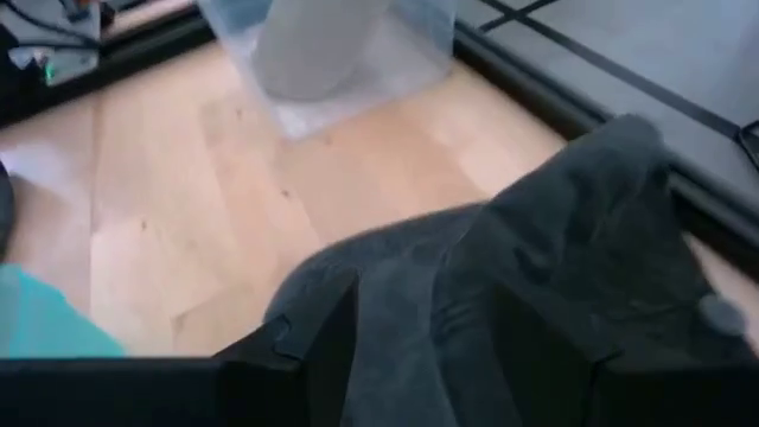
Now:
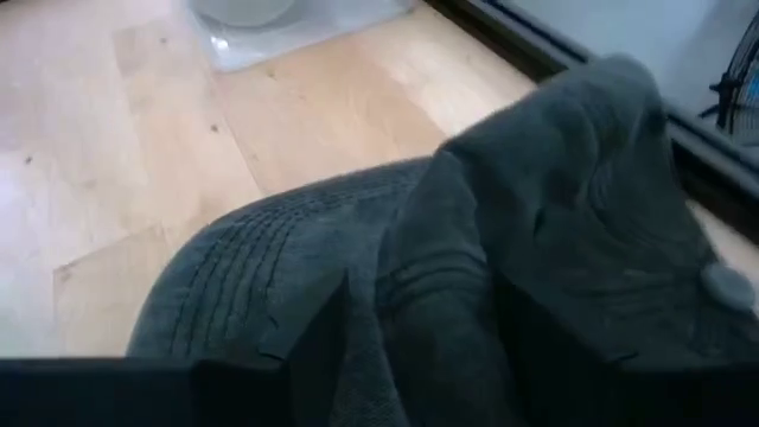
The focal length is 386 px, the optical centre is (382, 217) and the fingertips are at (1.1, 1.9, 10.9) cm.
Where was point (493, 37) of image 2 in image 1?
[526, 101]
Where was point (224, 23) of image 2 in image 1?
[287, 96]
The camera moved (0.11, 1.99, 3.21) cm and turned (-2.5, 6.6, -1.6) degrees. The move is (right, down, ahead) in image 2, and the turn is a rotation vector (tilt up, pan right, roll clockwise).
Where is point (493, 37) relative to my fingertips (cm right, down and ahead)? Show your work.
Same point in image 1: (526, 101)
Lens distortion: small
With the camera's turn undone = (526, 101) rotated by (2.5, -6.6, 1.6) degrees = (482, 90)
Parallax in y = 90 − 37 = 53 px
Pixels from centre = 90 − 217 = -127 px
Depth = (focal length × move down − pixels from centre × move ahead) ÷ parallax = (386 × 1.99 − (-127) × 3.21) ÷ 53 = (768.14 − (-407.67)) ÷ 53 = 1175.81 ÷ 53 = 22.2 cm
Right of the camera = (x − centre x) × depth ÷ focal length = (493 − 382) × 22.2 ÷ 386 = 6.4 cm
Down from the camera = (y − centre y) × depth ÷ focal length = (37 − 217) × 22.2 ÷ 386 = -10.4 cm
Offset = (right, down, depth) − fingertips = (6.4, -10.4, 22.2) − (1.1, 1.9, 10.9) = (5.3, -12.3, 11.3) cm
Between the fingers? no
